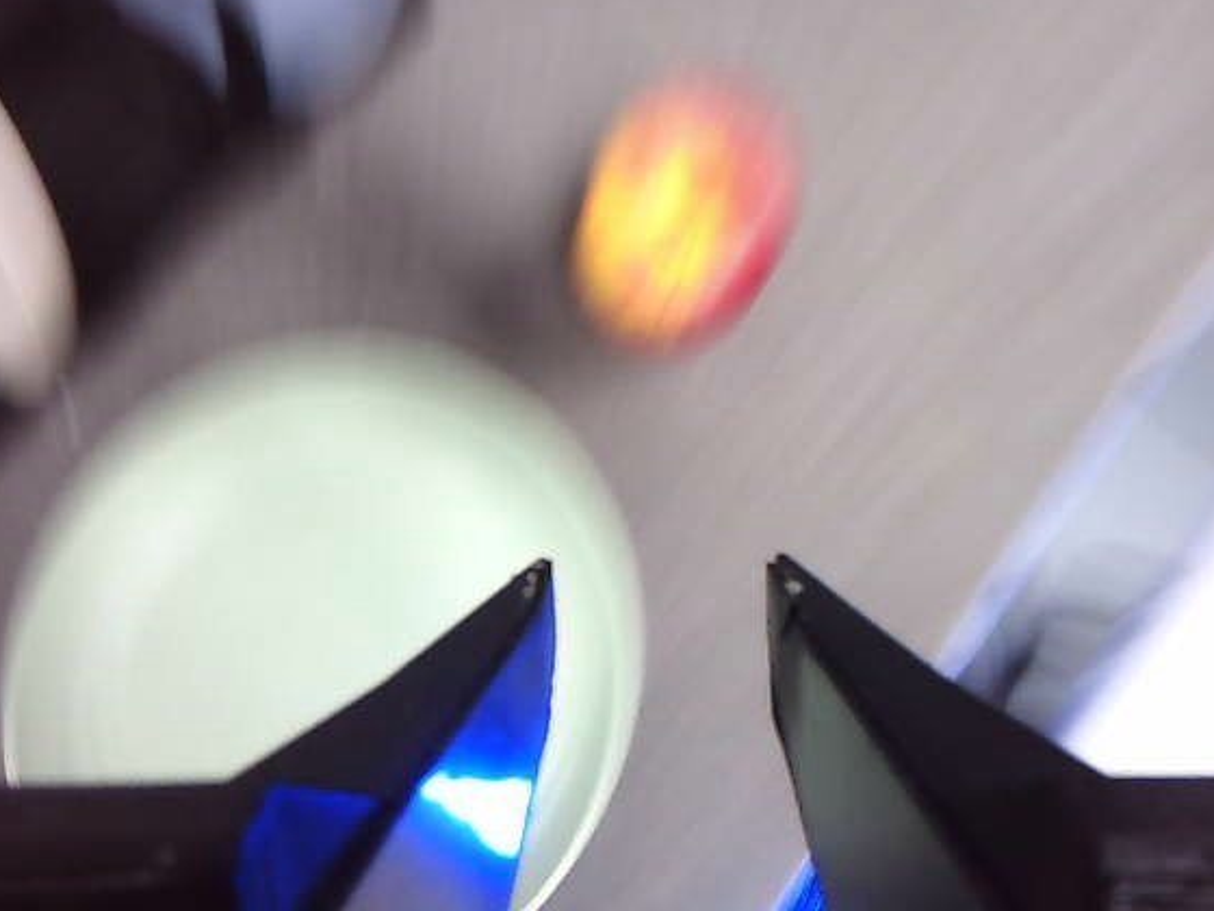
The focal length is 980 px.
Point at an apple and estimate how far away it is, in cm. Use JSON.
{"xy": [679, 213], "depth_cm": 31.2}
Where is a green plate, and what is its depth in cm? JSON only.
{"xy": [300, 565], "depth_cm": 34.0}
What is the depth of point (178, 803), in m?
0.056
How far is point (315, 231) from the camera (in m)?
0.372
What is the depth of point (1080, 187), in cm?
38.5
